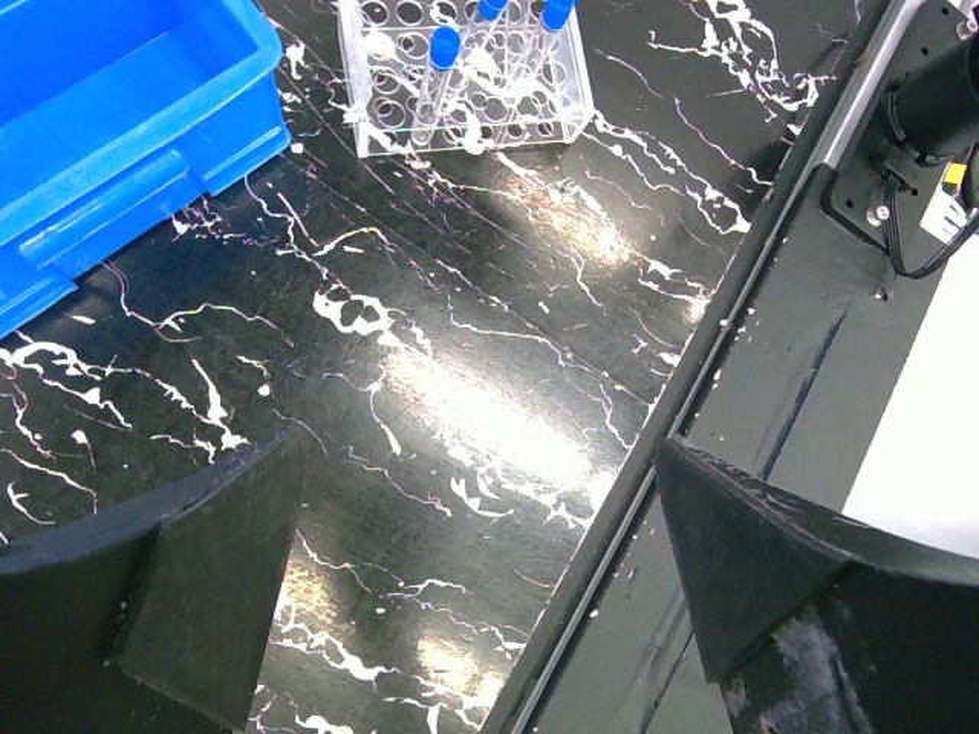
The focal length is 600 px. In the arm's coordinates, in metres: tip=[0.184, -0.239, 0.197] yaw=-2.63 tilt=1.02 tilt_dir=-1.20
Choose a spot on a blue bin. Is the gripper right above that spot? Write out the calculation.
Blue bin: pixel (141, 103)
Where the gripper would land: (412, 452)
Gap right in the picture ≈ -0.150 m
Gap up in the picture ≈ 0.180 m
Picture right, in the arm's axes = (cos(yaw), sin(yaw)) = (cos(-2.63), sin(-2.63)) = (-0.872, -0.490)
Picture up, in the arm's axes = (-sin(yaw), cos(yaw)) = (0.490, -0.872)
Move = gap right × picture right + gap up × picture up = -0.150 × (-0.872, -0.490) + 0.180 × (0.490, -0.872) = (0.219, -0.083) m
Target = tip + move = (0.184, -0.239) + (0.219, -0.083) = (0.403, -0.322) m
Length of the move = √(0.219² + (-0.083)²) = 0.234 m
Lined up (within 0.02 m)? 0.234 ≥ 0.02, so no
